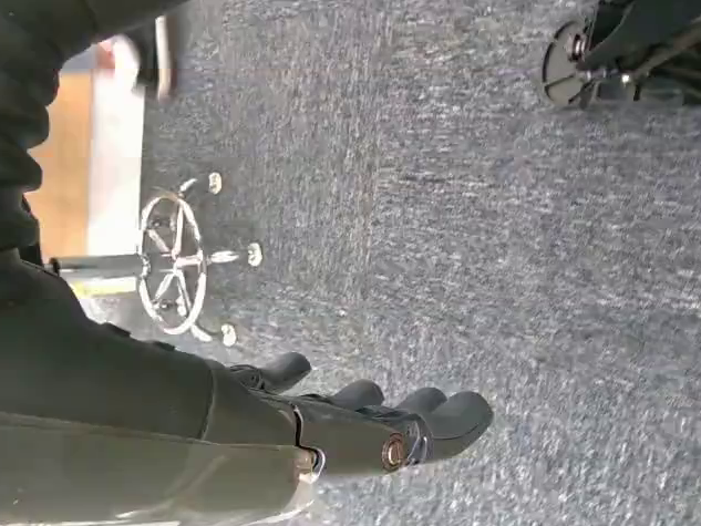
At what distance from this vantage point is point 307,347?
0.848m

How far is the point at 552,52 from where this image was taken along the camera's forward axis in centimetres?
55.8

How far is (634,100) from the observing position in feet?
1.649

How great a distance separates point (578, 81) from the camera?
54.6cm

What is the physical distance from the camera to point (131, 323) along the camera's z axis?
1369 mm

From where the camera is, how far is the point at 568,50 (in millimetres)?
555
